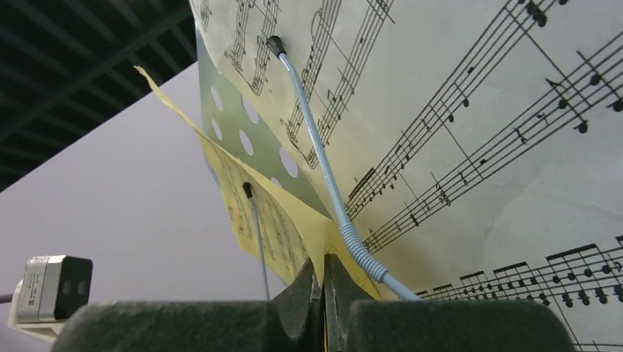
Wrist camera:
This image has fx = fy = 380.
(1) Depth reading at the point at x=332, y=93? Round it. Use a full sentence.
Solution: The point at x=332, y=93 appears at a camera distance of 6 in.
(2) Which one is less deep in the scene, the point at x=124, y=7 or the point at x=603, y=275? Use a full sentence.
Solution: Looking at the point at x=124, y=7 and the point at x=603, y=275, what sits nearer the lens is the point at x=603, y=275.
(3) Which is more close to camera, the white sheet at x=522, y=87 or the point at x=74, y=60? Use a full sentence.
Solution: Checking the white sheet at x=522, y=87 against the point at x=74, y=60, the one with less depth is the white sheet at x=522, y=87.
